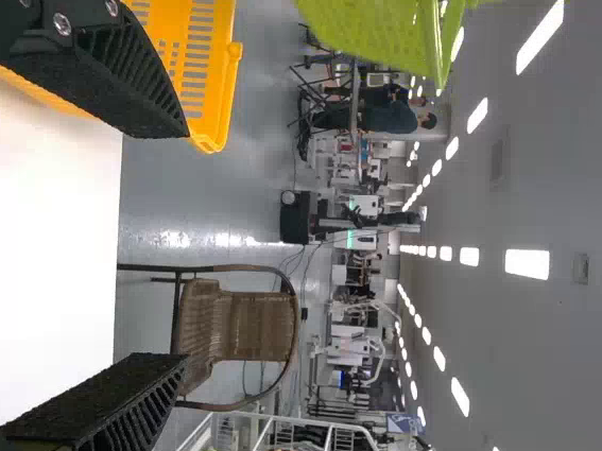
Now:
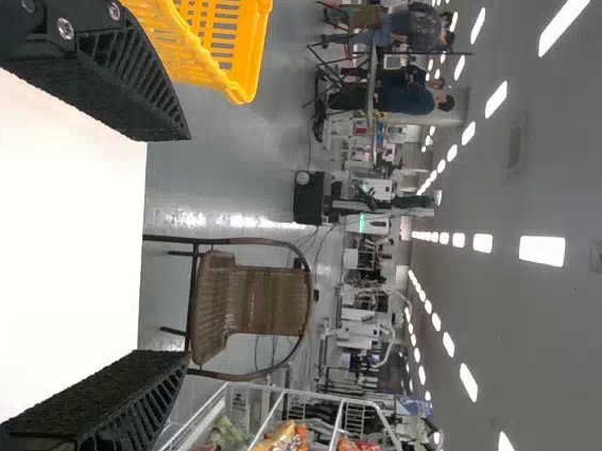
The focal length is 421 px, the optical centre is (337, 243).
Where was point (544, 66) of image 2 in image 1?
[522, 83]
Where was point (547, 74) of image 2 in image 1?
[526, 91]
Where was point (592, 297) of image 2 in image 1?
[578, 310]
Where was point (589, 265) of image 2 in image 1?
[574, 278]
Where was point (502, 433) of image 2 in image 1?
[495, 448]
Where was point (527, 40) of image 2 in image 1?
[504, 59]
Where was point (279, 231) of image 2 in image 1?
[266, 251]
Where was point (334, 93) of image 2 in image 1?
[318, 113]
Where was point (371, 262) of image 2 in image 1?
[359, 278]
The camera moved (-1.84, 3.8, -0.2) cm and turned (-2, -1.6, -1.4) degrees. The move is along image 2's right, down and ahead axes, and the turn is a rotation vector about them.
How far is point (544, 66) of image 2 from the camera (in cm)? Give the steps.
Same point in image 1: (522, 83)
Lens distortion: small
With the camera's turn undone = (522, 83) rotated by (2, 1.6, 1.4) degrees = (543, 69)
Shift in y = 69 - 66 = 3 px, too small to triangulate
Estimated depth ≈ 467.0 cm
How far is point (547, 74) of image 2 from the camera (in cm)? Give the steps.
Same point in image 1: (526, 91)
Lens distortion: small
With the camera's turn undone = (526, 91) rotated by (2, 1.6, 1.4) degrees = (547, 77)
Shift in y = 77 - 74 = 3 px, too small to triangulate
Estimated depth ≈ 454.9 cm
